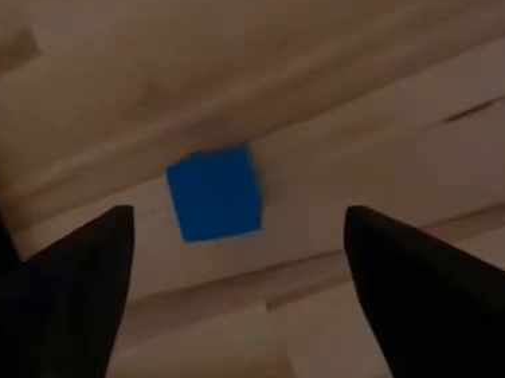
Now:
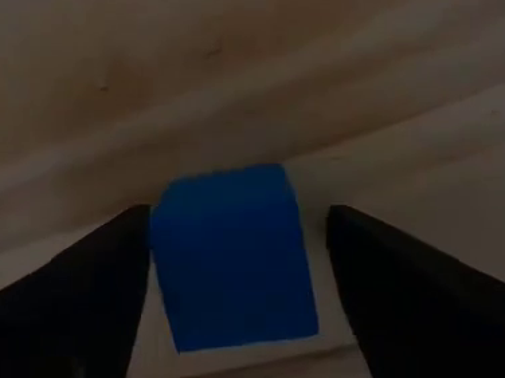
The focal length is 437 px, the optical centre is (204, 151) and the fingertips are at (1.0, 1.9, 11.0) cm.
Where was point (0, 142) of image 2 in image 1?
[82, 137]
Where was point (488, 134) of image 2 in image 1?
[372, 121]
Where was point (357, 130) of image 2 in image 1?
[293, 120]
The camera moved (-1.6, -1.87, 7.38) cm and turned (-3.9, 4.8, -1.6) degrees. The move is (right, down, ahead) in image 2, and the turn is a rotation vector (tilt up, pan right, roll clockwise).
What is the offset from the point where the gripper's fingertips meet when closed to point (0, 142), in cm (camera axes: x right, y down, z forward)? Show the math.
In image 1: (82, 137)
Lens distortion: small
Corrected for the turn = (82, 137) rotated by (3.9, -4.8, 1.6) degrees = (42, 102)
Disparity in x = 42 - 0 = 42 px
Pixels from centre = 42 - 204 = -162 px
Depth = (focal length × move right - pixels from centre × move ahead) / disparity = (437 × (-1.6) - (-162) × 7.38) / 42 = (-699.2 - (-1195.56)) / 42 = 496.36 / 42 = 11.8 cm
Right of the camera = (x - centre x) × depth / focal length = (0 - 204) × 11.8 / 437 = -5.5 cm
Down from the camera = (y - centre y) × depth / focal length = (142 - 151) × 11.8 / 437 = -0.2 cm
From the fingertips = (right, down, depth) - fingertips = (-5.5, -0.2, 11.8) - (1.0, 1.9, 11.0) = (-6.5, -2.1, 0.8) cm
Between the fingers? no
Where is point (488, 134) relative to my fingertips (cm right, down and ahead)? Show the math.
In image 1: (372, 121)
Lens distortion: small
Corrected for the turn = (372, 121) rotated by (3.9, -4.8, 1.6) degrees = (333, 96)
Disparity in x = 333 - 488 = -155 px
Pixels from centre = 333 - 204 = 129 px
Depth = (focal length × move right - pixels from centre × move ahead) / disparity = (437 × (-1.6) - 129 × 7.38) / (-155) = (-699.2 - 952.02) / (-155) = -1651.22 / (-155) = 10.7 cm
Right of the camera = (x - centre x) × depth / focal length = (488 - 204) × 10.7 / 437 = 7.0 cm
Down from the camera = (y - centre y) × depth / focal length = (134 - 151) × 10.7 / 437 = -0.4 cm
From the fingertips = (right, down, depth) - fingertips = (7.0, -0.4, 10.7) - (1.0, 1.9, 11.0) = (6.0, -2.3, -0.3) cm
Between the fingers? no
